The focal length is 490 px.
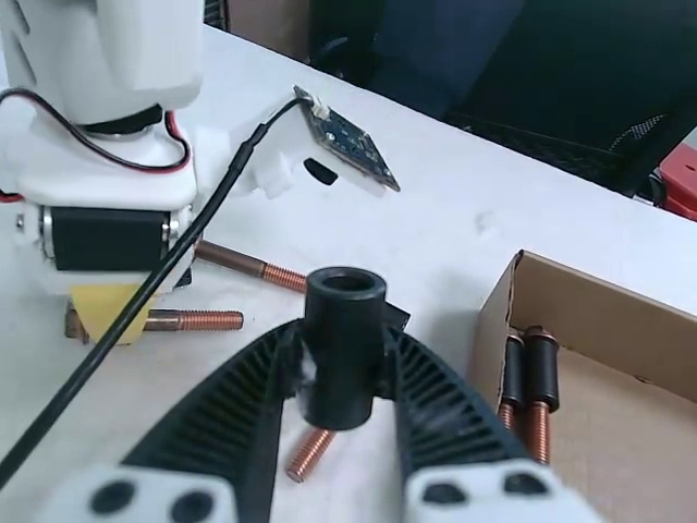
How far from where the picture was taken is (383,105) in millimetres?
433

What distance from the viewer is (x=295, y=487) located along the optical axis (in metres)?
0.196

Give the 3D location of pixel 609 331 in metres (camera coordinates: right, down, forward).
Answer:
(0.132, 0.037, 0.260)

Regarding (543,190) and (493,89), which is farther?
(493,89)

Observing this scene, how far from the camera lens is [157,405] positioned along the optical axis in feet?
0.675

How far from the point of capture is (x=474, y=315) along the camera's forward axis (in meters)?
0.283

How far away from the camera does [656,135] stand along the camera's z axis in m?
0.639

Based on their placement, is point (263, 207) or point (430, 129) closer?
point (263, 207)

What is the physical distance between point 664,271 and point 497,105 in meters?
0.357

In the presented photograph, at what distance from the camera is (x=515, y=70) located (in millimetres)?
594

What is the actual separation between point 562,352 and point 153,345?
212 mm

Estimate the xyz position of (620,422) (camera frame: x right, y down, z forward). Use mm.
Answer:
(132, 81, 249)

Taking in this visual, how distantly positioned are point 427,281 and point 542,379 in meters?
0.084

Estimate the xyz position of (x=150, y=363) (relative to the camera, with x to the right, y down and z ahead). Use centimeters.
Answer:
(-9.1, 4.5, 21.7)

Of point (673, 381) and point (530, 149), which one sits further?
point (530, 149)

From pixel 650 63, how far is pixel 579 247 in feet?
1.137

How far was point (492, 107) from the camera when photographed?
2.126 ft

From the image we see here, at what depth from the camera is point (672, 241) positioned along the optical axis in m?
0.391

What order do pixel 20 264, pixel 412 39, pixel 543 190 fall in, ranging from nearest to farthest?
pixel 20 264 → pixel 543 190 → pixel 412 39

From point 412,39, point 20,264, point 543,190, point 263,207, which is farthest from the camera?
point 412,39

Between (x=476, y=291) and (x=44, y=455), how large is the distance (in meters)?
0.226

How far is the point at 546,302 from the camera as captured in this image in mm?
264

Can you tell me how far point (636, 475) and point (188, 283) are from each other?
23.5cm
